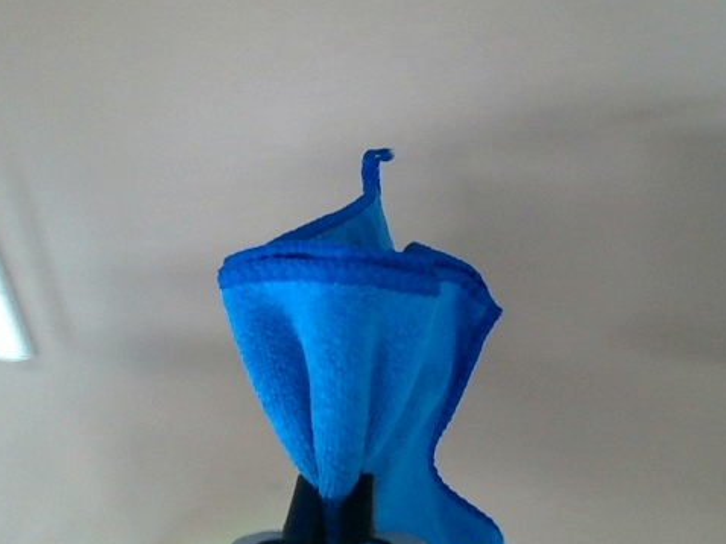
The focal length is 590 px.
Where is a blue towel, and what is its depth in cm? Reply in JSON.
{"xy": [359, 333], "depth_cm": 14.7}
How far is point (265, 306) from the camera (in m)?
0.15
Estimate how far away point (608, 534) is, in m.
0.46
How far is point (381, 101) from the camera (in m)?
0.43
